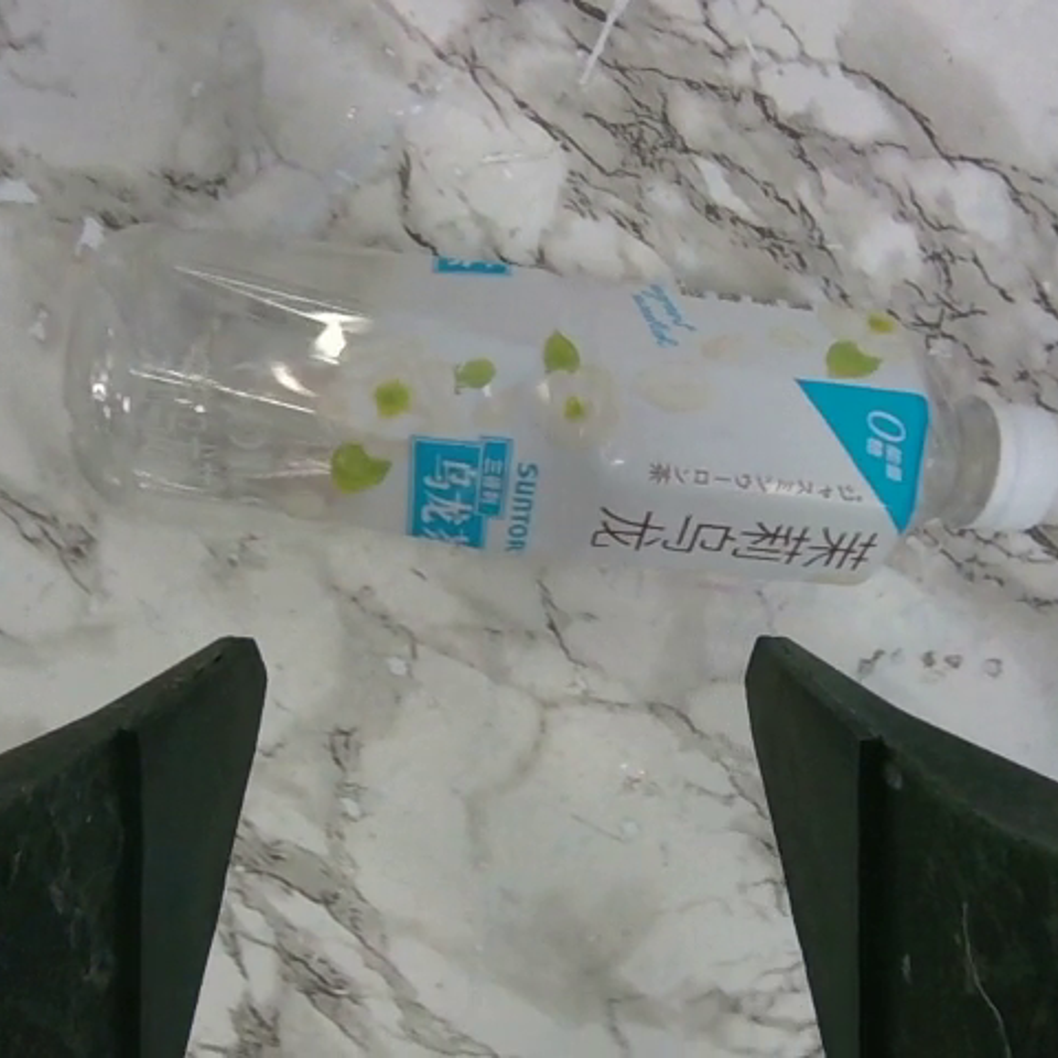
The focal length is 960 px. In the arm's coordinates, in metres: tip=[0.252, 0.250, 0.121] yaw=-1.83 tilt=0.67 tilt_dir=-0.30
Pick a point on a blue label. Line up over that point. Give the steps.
Blue label: at (876, 419)
Going straight down, the gripper lands at: (499, 520)
Gap right in the image ≈ 0.075 m
Gap up in the image ≈ 0.031 m
Image right, in the arm's axes = (cos(yaw), sin(yaw)) = (cos(-1.83), sin(-1.83)) = (-0.256, -0.967)
Image up, in the arm's axes = (-sin(yaw), cos(yaw)) = (0.967, -0.256)
Move = gap right × image right + gap up × image up = 0.075 × (-0.256, -0.967) + 0.031 × (0.967, -0.256) = (0.011, -0.080) m
Target = tip + move = (0.252, 0.250) + (0.011, -0.080) = (0.263, 0.170) m
Length of the move = √(0.011² + (-0.080)²) = 0.081 m
Lined up before moving (within 0.02 m)? 0.081 ≥ 0.02, so no
